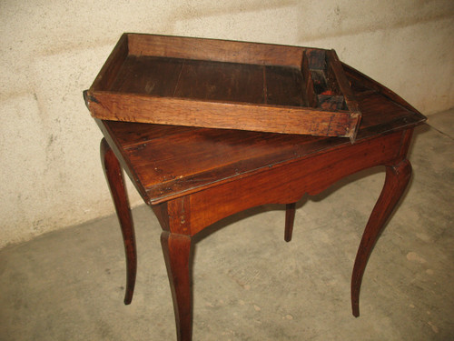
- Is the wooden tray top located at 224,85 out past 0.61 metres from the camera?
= Yes.
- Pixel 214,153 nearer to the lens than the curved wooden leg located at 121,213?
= Yes.
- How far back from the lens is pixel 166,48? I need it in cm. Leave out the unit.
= 146.1
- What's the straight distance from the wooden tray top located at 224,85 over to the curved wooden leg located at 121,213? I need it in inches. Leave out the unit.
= 18.2
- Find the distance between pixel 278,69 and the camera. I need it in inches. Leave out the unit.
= 57.4
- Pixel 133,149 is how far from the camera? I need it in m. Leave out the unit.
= 1.188
